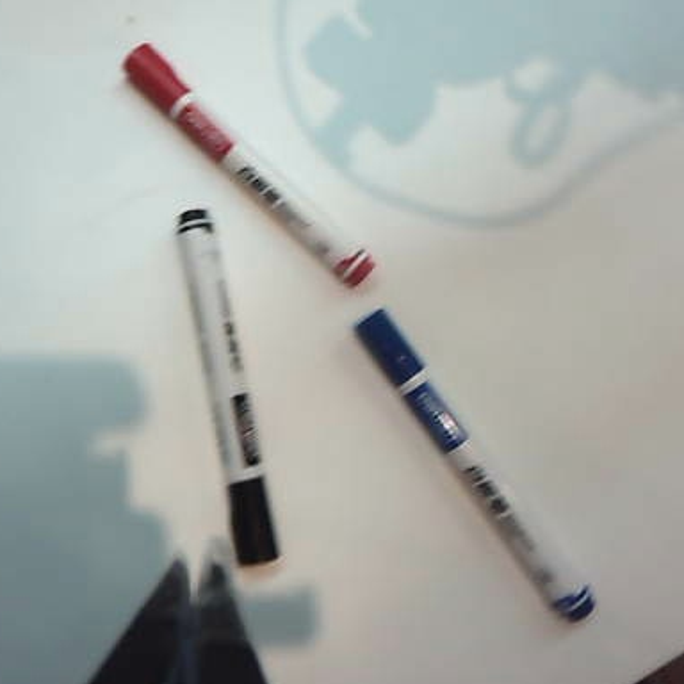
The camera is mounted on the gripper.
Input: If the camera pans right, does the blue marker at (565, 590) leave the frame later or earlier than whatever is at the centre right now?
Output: Later
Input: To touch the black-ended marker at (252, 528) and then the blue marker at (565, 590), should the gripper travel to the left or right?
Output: Right
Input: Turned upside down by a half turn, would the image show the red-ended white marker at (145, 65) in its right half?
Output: Yes
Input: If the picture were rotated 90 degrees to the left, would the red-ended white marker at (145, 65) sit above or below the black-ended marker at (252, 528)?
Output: Below
